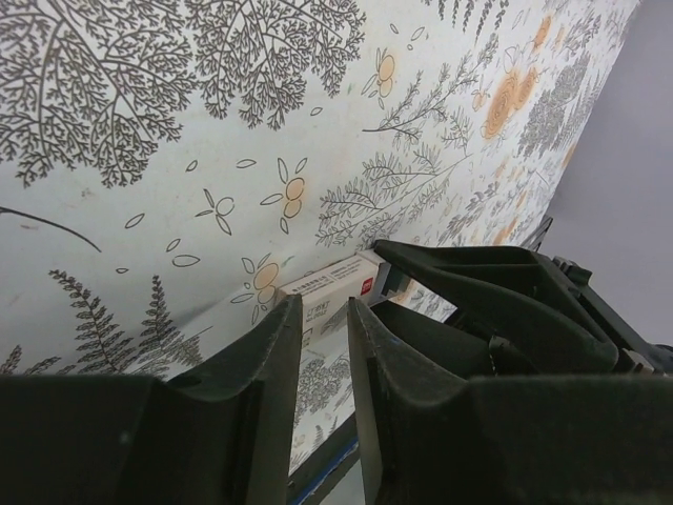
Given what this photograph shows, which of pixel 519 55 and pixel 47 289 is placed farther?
pixel 519 55

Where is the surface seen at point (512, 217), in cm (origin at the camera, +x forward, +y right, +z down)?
(47.0, 21.1, -4.5)

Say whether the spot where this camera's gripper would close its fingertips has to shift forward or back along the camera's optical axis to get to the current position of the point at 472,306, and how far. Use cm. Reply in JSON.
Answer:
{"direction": "forward", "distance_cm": 2.6}

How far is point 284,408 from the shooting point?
86mm

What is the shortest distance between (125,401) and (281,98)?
0.11m

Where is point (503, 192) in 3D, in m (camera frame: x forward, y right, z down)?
(0.385, 0.164, -0.060)

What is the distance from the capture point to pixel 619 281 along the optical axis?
66.0 centimetres

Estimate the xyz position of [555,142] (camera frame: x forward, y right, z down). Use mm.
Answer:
(466, 259, -130)

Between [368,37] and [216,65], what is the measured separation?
0.07 metres

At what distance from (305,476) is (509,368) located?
0.680 feet

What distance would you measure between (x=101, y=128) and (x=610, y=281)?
77.6 centimetres

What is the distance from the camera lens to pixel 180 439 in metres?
0.04

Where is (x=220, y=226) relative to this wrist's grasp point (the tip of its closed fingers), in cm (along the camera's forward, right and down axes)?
(-1.6, -3.4, -2.8)

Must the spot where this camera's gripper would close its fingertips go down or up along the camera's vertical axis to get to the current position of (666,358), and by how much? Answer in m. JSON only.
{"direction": "down", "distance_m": 0.023}

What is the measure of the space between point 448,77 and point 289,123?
10.9cm

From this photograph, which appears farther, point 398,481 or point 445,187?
point 445,187

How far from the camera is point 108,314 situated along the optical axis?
116mm

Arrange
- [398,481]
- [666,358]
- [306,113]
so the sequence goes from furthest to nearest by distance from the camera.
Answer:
[666,358]
[306,113]
[398,481]

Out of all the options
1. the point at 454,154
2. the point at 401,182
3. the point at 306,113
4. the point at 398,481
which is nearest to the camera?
the point at 398,481

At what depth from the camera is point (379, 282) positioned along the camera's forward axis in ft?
0.72

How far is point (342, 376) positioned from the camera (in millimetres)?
283

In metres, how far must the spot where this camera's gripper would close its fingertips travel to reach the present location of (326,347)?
0.10

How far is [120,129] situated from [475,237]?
0.34 metres

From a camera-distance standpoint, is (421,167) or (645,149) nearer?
(421,167)

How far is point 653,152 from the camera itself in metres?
0.56

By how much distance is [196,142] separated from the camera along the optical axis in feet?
0.37

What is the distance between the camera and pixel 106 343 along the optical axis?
0.12m
